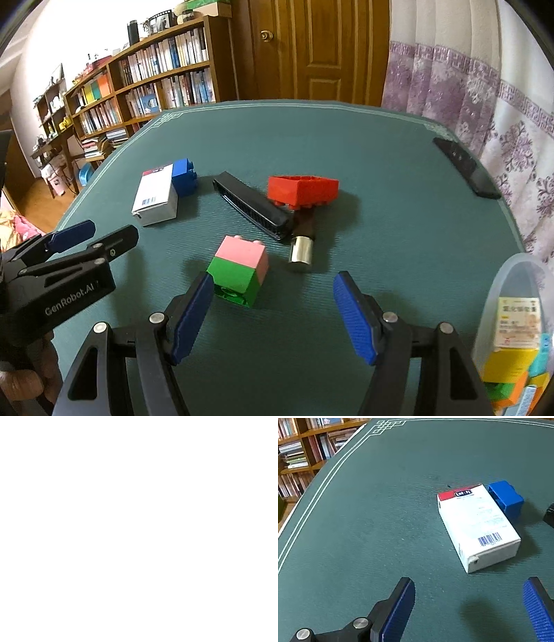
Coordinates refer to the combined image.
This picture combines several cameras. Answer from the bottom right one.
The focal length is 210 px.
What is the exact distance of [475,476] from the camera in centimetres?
25.4

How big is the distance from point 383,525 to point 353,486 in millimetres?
98

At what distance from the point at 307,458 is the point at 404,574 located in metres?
1.442

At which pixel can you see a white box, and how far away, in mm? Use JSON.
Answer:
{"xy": [478, 527], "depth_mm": 162}

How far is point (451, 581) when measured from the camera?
0.544 ft

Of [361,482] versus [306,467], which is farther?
[306,467]

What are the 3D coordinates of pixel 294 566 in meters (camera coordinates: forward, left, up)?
(0.208, 0.139, -0.040)

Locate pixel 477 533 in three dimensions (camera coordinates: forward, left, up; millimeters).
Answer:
(159, -47, -3)

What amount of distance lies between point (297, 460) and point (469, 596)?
1.624 meters

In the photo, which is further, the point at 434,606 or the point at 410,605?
the point at 434,606

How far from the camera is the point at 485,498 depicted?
0.597ft

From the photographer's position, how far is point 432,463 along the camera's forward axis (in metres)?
0.289

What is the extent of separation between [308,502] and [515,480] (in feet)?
0.941

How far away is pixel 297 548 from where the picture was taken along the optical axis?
0.738 ft

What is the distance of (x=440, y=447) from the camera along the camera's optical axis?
1.048 feet

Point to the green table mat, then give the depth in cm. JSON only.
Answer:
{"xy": [368, 538], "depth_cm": 21.4}

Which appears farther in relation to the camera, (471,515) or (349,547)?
(349,547)

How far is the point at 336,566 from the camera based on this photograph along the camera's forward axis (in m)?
0.197

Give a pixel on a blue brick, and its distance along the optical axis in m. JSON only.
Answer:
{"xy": [506, 498], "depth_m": 0.171}

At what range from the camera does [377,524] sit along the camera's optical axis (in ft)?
0.736
